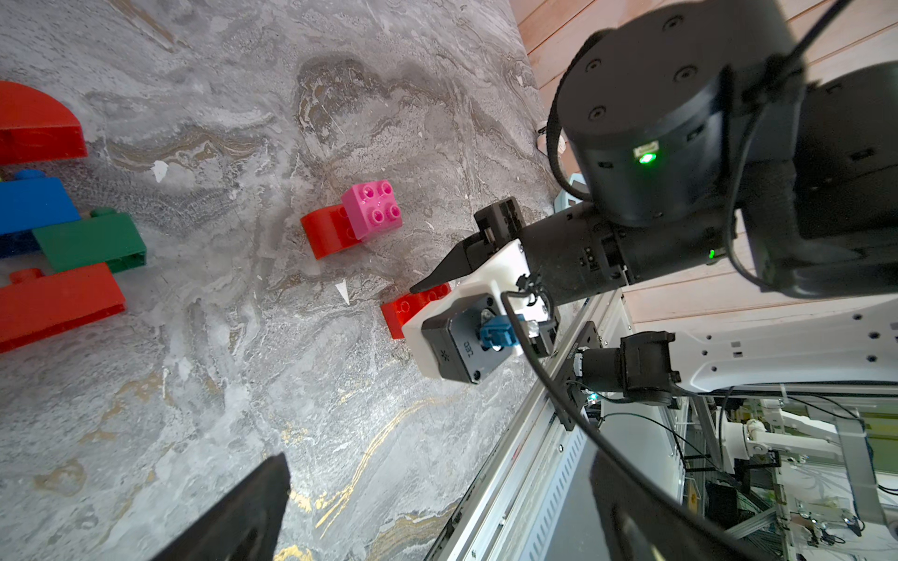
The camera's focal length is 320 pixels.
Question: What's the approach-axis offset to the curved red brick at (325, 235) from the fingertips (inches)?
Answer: About 6.4 in, forward only.

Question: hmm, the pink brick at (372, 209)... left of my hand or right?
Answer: It's left for the pink brick at (372, 209).

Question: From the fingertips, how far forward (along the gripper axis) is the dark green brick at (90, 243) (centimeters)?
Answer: That'd be 7.3 cm.

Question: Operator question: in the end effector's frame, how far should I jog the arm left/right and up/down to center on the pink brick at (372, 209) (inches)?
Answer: Shift 1.9 in to the left and 1.3 in up.

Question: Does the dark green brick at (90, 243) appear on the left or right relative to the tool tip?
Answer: Left, that's it.

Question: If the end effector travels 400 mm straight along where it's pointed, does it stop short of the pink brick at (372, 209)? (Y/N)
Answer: N.

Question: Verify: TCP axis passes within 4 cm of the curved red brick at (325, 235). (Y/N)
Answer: N.

